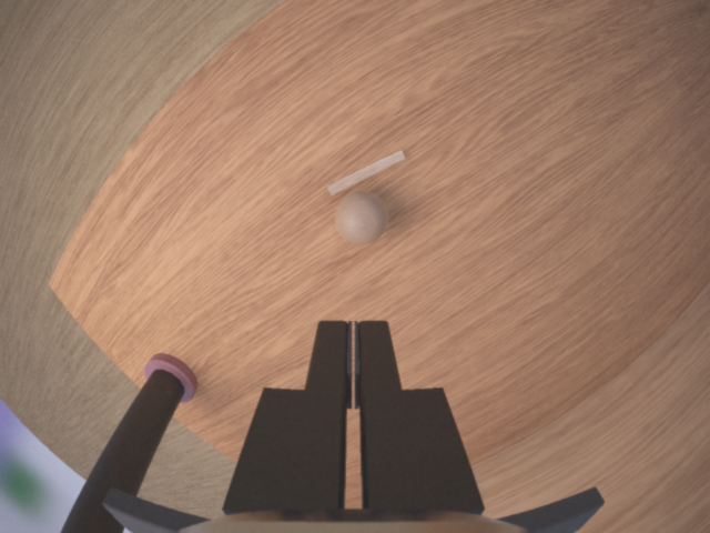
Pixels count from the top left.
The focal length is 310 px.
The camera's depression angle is 67°.
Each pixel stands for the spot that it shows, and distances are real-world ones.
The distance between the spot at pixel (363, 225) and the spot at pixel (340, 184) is 6 cm.
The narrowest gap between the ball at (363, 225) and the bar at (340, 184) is 1 cm.
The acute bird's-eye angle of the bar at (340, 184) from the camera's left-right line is 27°.
